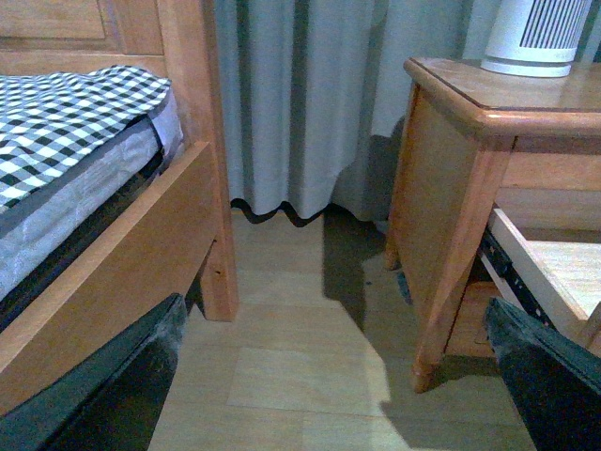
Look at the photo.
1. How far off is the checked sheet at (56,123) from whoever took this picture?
319 mm, roughly.
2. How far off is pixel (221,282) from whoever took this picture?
693 mm, roughly.
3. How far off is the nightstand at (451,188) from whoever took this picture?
488 mm, roughly.
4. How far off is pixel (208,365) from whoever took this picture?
682 mm, roughly.
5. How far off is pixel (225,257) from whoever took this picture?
660 mm, roughly.
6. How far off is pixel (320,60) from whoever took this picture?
847 mm, roughly.
